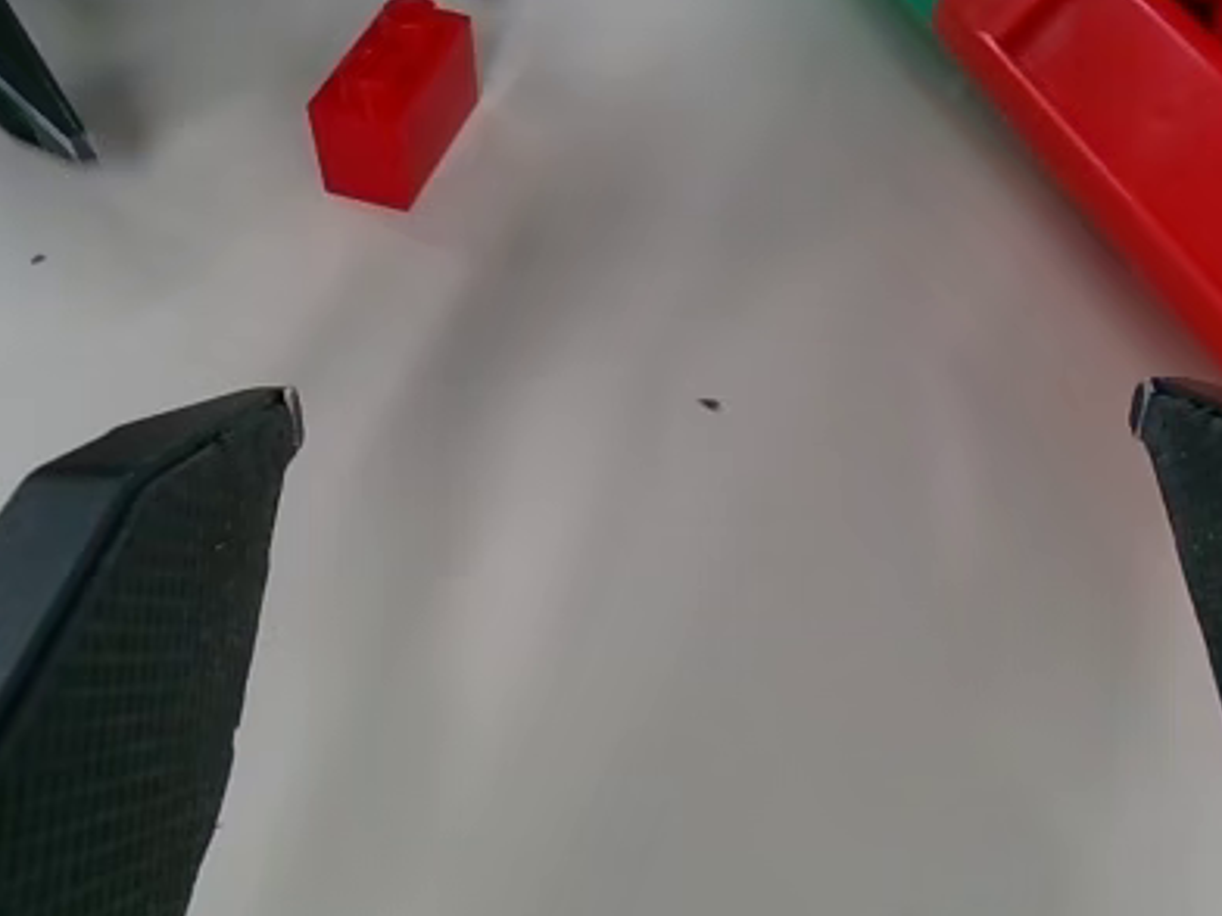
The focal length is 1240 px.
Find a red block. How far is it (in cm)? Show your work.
Location: (403, 91)
Edge pixels: (336, 194), (449, 15)
Size in the image = √((449 − 336)² + (194 − 15)²) = 212 px
Real size ≈ 3.6 cm
Distance = focal length × real size / size in the image = 1240 × 3.6 / 212 = 21.1 cm
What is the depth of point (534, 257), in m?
0.21
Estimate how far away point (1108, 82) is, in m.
0.18
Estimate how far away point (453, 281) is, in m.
0.21
